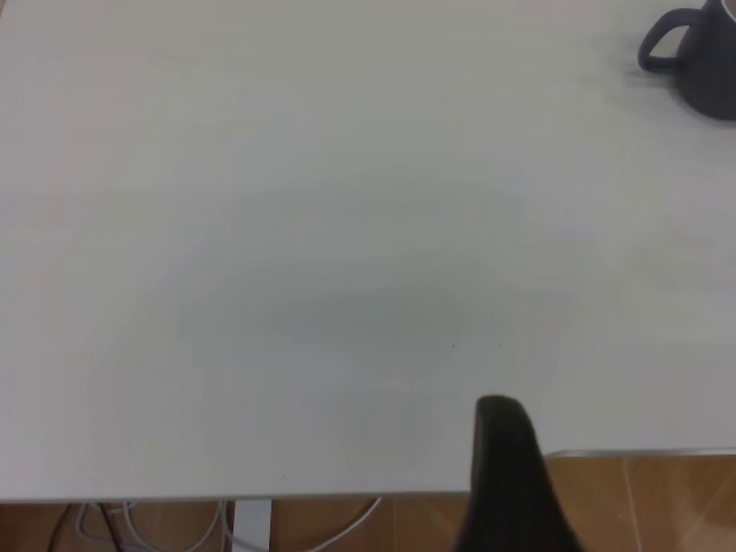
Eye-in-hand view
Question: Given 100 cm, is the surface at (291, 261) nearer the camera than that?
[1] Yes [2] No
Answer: [1] Yes

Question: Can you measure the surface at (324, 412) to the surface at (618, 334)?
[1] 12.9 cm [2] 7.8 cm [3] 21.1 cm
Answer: [3] 21.1 cm

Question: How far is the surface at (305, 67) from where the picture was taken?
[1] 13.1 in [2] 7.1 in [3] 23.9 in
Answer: [3] 23.9 in

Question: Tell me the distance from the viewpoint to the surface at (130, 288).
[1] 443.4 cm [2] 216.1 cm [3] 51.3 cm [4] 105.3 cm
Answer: [3] 51.3 cm

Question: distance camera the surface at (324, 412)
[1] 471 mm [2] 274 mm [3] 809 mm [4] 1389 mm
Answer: [1] 471 mm

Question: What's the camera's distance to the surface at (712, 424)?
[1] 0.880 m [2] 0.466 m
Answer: [2] 0.466 m

